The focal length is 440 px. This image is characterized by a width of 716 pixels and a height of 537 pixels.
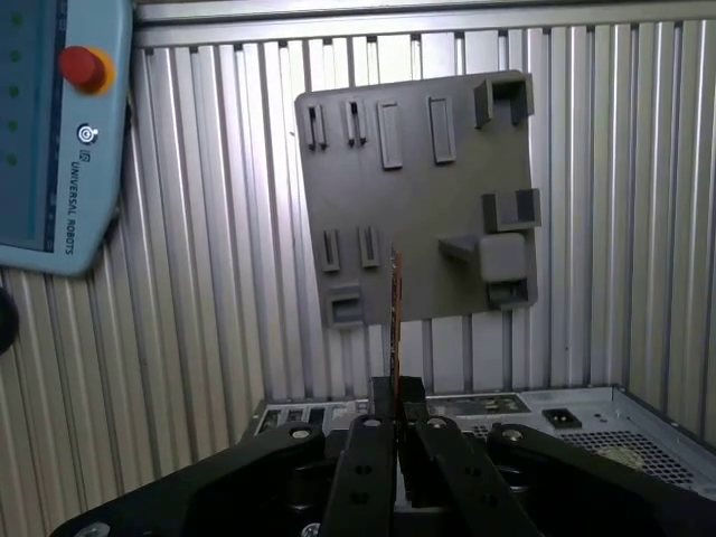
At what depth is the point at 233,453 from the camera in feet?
0.338

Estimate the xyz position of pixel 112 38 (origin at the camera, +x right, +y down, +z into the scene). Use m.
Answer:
(-0.196, -0.187, 0.348)

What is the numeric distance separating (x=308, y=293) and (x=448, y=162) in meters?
0.176

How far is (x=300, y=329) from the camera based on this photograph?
42.5cm

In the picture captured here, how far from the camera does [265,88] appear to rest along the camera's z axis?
395 mm

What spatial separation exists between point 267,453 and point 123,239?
1.218 ft

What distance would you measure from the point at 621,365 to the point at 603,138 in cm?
22.1

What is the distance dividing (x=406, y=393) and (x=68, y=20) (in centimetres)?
39.7

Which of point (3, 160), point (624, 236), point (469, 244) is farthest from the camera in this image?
point (624, 236)

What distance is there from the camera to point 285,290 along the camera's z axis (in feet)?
1.377

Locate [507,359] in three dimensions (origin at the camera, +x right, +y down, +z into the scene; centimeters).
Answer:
(14.6, 8.5, 43.3)

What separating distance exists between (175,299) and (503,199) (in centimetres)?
32.2

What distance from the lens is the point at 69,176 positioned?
1.200 ft

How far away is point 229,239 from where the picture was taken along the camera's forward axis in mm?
412

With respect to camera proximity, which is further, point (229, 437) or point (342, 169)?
point (229, 437)

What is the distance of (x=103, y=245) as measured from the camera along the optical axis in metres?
0.409

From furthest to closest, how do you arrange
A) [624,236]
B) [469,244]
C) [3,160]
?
[624,236], [3,160], [469,244]

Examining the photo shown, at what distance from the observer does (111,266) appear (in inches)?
16.28

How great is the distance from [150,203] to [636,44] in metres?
0.467

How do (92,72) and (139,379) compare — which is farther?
(139,379)

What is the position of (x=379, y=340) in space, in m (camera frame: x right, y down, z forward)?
(0.020, 0.065, 0.428)

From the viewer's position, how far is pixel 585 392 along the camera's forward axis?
0.429 metres
